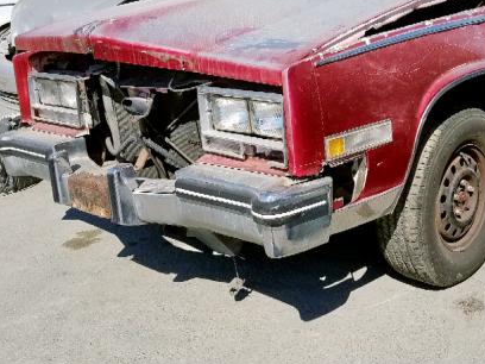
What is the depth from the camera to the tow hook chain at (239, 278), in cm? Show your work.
Edge pixels: (231, 258), (245, 297)
Actual size across the view ≈ 19.1 cm
Apparent size = √((245 - 231)² + (297 - 258)²) = 41 px
Focal length ≈ 640 px
Depth = focal length · actual size / apparent size = 640 · 19.1 / 41 = 298.1 cm
